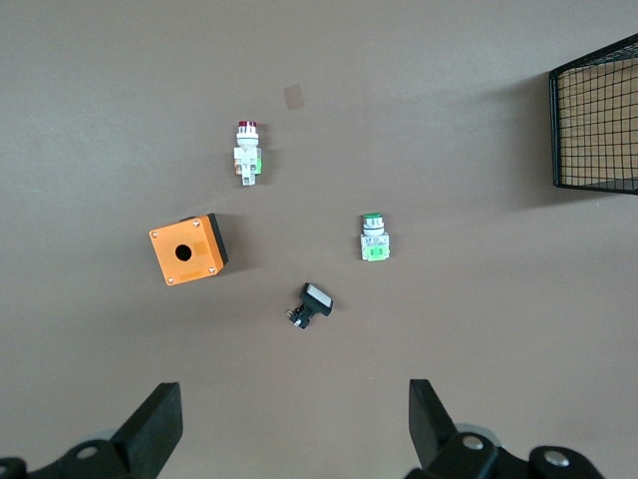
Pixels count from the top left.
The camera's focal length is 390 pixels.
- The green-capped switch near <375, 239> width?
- Approx. 3.7 cm.
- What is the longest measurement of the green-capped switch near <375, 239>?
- Approx. 6.5 cm.
